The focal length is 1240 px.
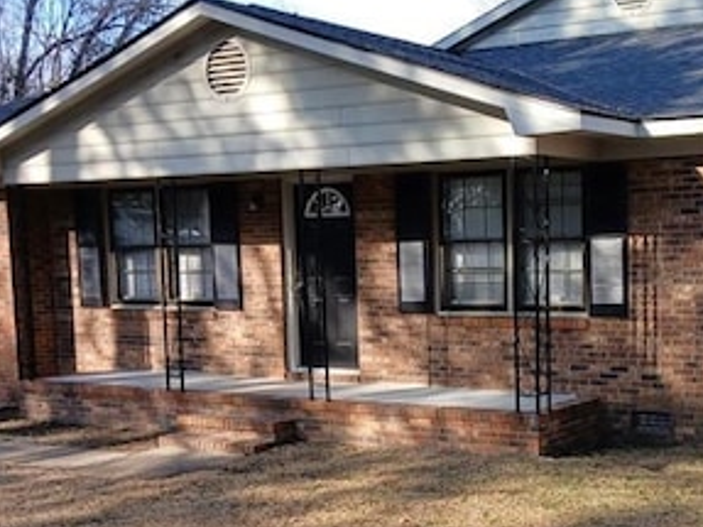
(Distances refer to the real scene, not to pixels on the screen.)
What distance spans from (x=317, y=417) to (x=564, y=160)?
3.13m

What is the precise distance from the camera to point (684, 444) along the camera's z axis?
403 inches

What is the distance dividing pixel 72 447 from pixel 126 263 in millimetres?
3186

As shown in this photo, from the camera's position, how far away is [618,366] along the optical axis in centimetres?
1063

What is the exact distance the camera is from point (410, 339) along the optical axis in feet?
39.6

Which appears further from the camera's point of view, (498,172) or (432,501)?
(498,172)

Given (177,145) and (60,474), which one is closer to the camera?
(60,474)

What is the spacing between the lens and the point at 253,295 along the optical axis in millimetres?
13141

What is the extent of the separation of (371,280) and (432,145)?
231 centimetres

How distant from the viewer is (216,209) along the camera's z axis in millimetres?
13306

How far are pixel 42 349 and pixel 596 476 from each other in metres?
7.69

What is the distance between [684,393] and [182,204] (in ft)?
19.9

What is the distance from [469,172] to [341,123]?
4.70 feet

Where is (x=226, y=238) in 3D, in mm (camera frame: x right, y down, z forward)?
(-1282, -241, 13240)

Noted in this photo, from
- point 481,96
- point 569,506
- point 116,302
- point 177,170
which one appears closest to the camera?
point 569,506

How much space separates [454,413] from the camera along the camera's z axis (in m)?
10.2

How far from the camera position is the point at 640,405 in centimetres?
1052

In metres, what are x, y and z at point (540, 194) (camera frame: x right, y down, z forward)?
(1.63, -0.60, 10.71)

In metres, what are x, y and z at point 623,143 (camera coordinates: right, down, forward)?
(2.28, -1.01, 10.35)

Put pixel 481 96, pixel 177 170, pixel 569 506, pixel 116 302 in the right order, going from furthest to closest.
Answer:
pixel 116 302, pixel 177 170, pixel 481 96, pixel 569 506

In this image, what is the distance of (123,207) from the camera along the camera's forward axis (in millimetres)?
14203

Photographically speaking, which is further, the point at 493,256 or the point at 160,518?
the point at 493,256

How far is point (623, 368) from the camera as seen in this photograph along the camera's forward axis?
10599 mm
